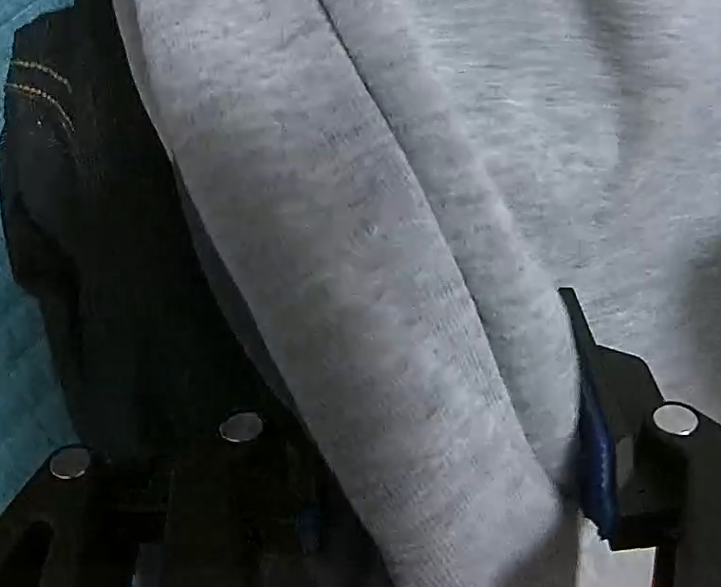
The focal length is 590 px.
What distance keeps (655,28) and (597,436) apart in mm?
84

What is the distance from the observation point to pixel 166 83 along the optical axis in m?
0.073

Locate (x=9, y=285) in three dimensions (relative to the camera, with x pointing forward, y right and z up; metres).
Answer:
(0.206, -0.142, -0.004)

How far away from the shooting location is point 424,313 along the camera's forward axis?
7.7cm

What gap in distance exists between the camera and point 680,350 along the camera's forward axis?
0.135 meters

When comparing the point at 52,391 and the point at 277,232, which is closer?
the point at 277,232

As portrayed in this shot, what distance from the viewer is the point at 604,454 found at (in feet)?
0.247

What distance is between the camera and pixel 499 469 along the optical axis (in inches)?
3.17

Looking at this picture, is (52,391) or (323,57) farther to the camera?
(52,391)

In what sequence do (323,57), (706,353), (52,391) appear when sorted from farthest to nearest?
(52,391) > (706,353) > (323,57)

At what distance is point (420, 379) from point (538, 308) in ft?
0.074

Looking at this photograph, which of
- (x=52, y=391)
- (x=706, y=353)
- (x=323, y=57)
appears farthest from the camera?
(x=52, y=391)

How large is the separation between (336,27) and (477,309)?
4.4cm

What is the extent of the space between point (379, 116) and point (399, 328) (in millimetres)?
28

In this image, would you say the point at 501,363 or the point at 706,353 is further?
the point at 706,353

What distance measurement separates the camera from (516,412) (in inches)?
3.34

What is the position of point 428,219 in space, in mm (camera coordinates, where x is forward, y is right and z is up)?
(76, 9, 10)

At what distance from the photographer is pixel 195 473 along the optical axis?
0.075 m

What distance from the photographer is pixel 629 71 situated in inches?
4.12

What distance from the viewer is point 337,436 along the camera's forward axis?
3.10 inches

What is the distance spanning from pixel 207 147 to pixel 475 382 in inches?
1.90

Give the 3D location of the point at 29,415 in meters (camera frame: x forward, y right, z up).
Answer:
(0.207, -0.134, -0.055)
